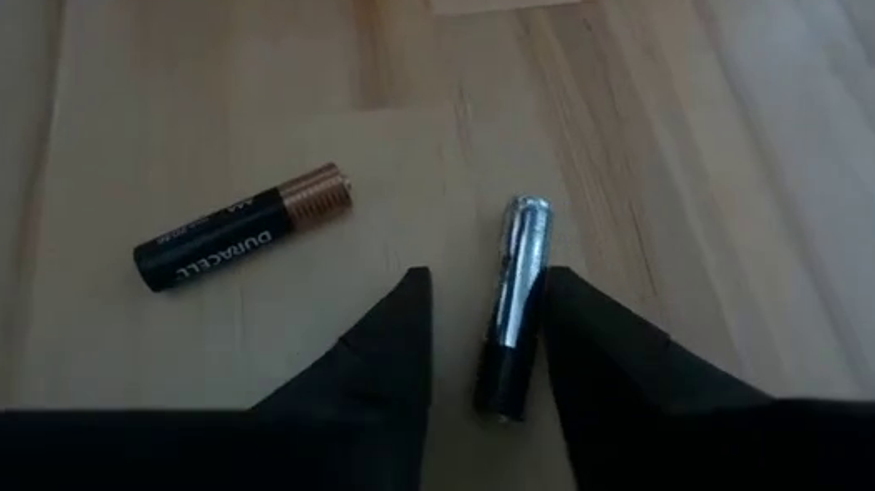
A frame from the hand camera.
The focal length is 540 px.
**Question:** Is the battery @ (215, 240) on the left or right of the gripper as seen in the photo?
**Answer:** left

